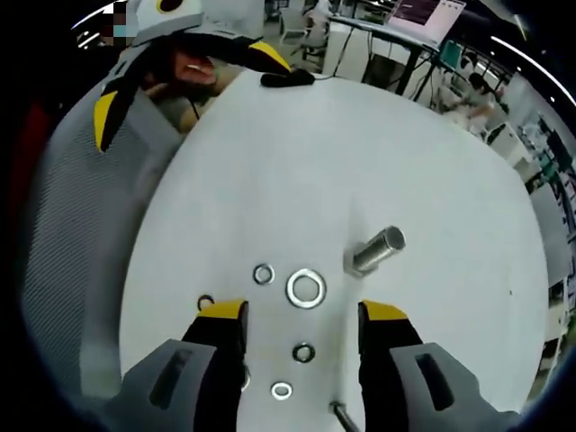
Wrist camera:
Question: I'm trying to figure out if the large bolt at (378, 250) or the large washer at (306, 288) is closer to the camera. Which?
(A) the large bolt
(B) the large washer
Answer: A

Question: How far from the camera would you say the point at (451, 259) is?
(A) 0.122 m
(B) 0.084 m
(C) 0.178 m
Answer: C

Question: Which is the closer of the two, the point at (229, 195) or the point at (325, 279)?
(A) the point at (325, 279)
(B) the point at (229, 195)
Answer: A

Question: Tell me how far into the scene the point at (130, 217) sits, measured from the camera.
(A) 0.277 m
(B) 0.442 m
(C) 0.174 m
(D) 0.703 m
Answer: C

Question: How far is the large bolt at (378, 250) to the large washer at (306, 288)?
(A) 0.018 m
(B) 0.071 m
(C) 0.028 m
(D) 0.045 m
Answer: B

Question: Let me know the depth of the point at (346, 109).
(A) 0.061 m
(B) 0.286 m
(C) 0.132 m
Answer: B

